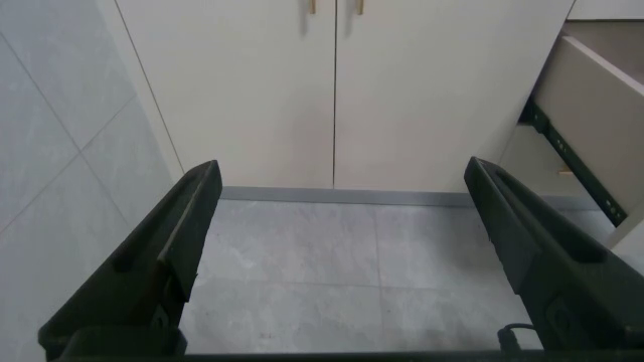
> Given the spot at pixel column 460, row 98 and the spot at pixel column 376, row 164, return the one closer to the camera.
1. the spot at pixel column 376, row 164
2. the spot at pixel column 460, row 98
2. the spot at pixel column 460, row 98
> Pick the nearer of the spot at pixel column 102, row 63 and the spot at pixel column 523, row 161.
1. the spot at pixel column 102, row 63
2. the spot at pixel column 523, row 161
1. the spot at pixel column 102, row 63
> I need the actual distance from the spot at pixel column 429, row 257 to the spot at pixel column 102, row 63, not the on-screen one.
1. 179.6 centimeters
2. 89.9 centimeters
2. 89.9 centimeters
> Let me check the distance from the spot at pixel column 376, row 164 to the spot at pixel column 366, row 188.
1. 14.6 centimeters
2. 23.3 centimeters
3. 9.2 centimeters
3. 9.2 centimeters
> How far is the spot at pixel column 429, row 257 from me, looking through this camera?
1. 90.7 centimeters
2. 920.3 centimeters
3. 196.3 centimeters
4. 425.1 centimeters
1. 90.7 centimeters
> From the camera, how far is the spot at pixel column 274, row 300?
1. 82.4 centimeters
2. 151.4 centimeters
1. 82.4 centimeters
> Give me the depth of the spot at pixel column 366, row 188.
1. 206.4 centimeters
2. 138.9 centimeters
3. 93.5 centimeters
3. 93.5 centimeters
